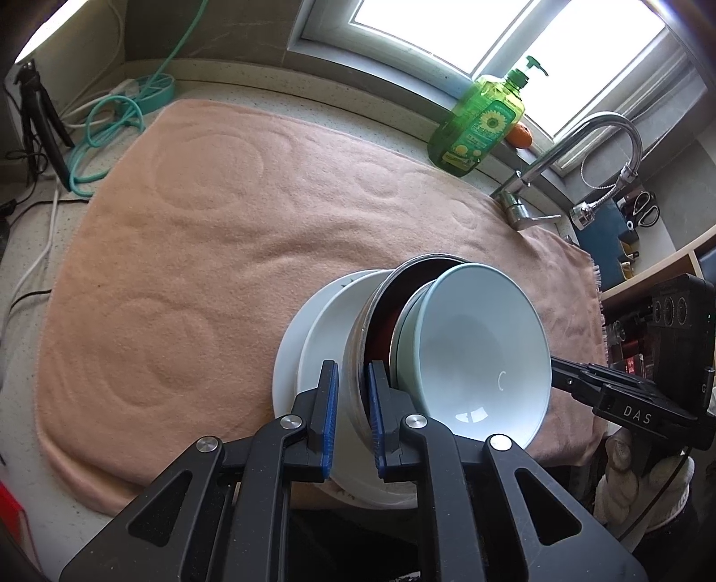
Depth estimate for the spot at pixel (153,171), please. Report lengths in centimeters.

21.2

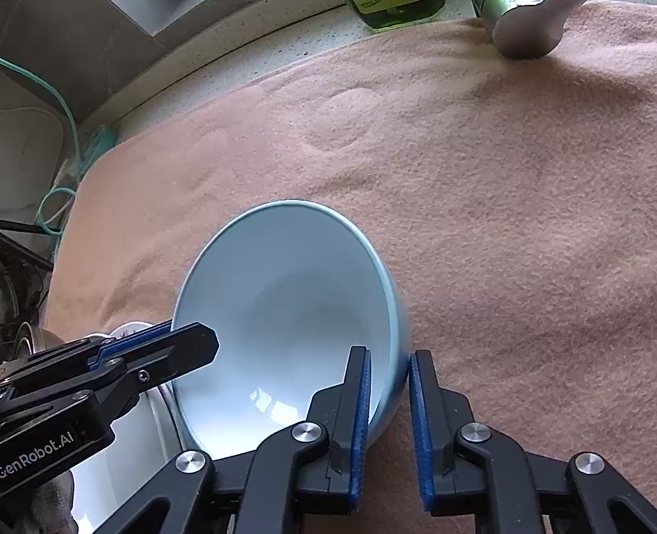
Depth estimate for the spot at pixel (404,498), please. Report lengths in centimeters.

14.2

